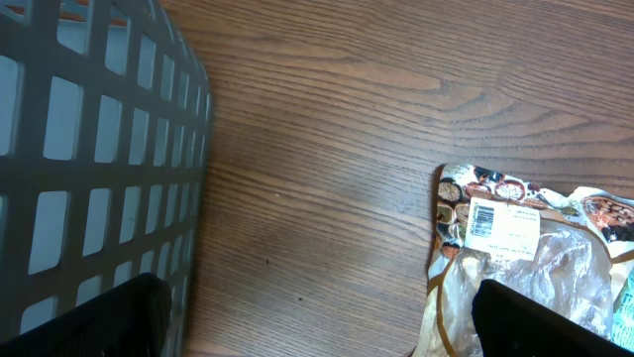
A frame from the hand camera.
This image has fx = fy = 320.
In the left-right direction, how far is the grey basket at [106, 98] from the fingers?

Left: 87mm

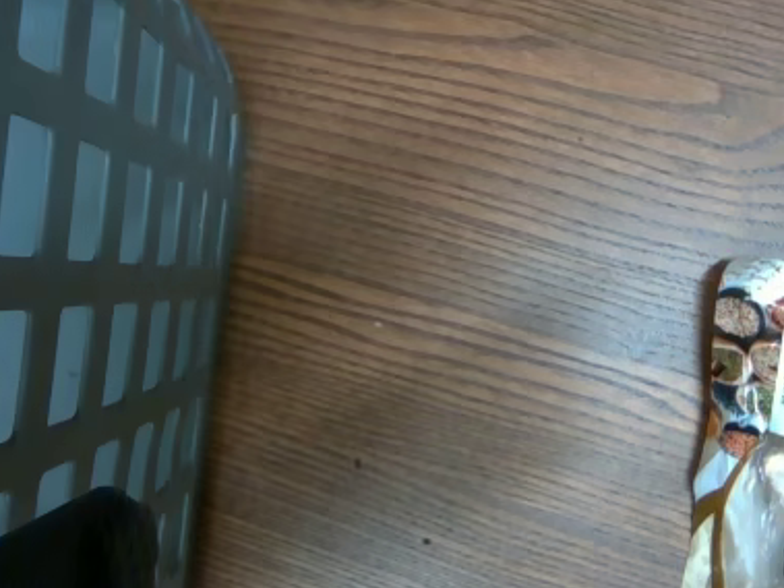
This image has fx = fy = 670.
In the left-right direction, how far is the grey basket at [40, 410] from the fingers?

Left: 94mm

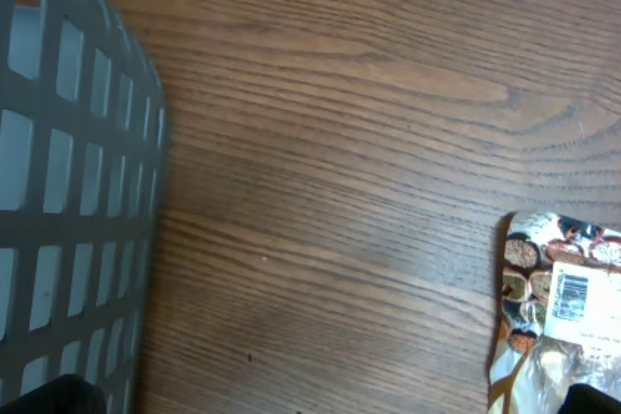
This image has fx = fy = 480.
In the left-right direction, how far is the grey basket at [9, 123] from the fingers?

Left: 89mm

